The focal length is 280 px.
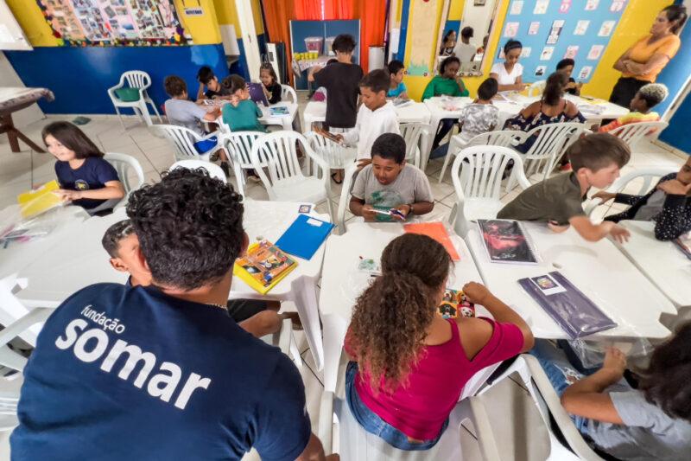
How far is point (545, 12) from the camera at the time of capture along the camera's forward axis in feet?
15.0

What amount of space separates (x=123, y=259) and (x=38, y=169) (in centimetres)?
432

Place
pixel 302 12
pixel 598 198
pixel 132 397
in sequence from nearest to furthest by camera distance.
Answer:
pixel 132 397, pixel 598 198, pixel 302 12

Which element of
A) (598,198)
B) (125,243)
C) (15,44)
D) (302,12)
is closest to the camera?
(125,243)

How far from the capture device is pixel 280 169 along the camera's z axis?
257 cm

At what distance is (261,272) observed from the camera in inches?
52.6

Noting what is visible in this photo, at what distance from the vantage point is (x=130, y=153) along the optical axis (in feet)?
13.9

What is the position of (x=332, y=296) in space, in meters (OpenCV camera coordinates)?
(-0.06, 0.29, 1.25)

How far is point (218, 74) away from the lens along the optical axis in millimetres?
5074

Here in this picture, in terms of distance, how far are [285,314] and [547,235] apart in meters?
1.55

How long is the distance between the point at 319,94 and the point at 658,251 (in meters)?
3.67

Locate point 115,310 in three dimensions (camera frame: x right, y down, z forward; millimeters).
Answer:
(-569, 196, 704)

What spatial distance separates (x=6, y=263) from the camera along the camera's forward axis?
4.58 feet

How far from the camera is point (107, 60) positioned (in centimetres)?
497

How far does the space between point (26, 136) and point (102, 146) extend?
1.21 meters

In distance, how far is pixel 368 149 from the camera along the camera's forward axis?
8.45 feet

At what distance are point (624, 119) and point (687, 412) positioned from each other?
351 cm

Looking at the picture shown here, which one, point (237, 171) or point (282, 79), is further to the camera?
point (282, 79)

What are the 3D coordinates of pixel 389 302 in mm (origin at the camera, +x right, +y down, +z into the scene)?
(121, 198, 788)

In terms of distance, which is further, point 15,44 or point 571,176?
point 15,44

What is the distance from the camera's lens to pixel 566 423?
947 millimetres

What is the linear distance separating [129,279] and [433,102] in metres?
3.79

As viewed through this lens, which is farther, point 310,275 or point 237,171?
point 237,171
